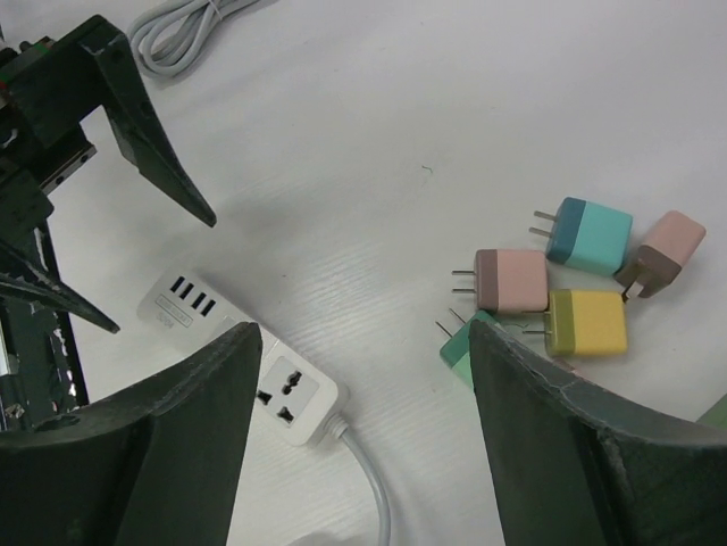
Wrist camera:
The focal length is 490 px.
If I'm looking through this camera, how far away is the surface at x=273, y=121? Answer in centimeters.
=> Roughly 41.5 cm.
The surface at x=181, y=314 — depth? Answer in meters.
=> Roughly 0.343 m.
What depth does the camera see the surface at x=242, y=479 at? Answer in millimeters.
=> Roughly 333 mm.
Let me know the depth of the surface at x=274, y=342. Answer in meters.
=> Roughly 0.326 m.
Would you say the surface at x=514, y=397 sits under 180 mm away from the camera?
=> Yes.
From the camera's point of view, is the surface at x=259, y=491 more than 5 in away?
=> Yes.
